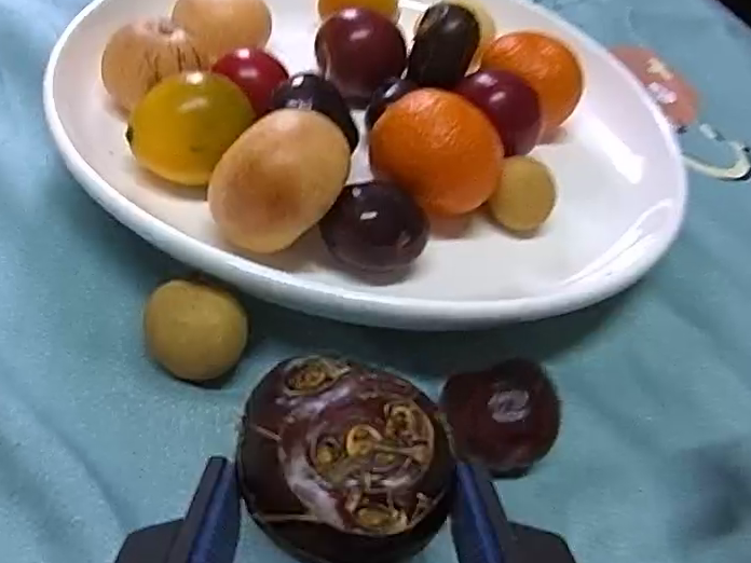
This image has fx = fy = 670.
Query: From the camera's view, the dark plum is on which side of the small tan fruit at (193, 330): left or right?
Result: right
Query: Which side of the dark brown fruit at (345, 462), right or left, should a spoon go if it must sit between the dark brown fruit at (345, 462) and the small tan fruit at (193, 330) in the picture?
Result: left
Query: Suppose a depth sensor's output is colored so far things are bright and near things are dark. Which of the dark brown fruit at (345, 462) or the dark plum shows up brighter?
Result: the dark plum
Query: Suppose you list the objects from nearest to farthest relative to the camera. Is the dark brown fruit at (345, 462) listed later than the dark plum?
Result: no
Query: With pixel rows counted downward from the top edge, which has the larger row number, the dark plum or the small tan fruit at (193, 330)?
Result: the dark plum
Query: If a flashlight at the dark plum were aimed straight at the dark brown fruit at (345, 462), which way across the photo would its beam point, left or right?
Result: left
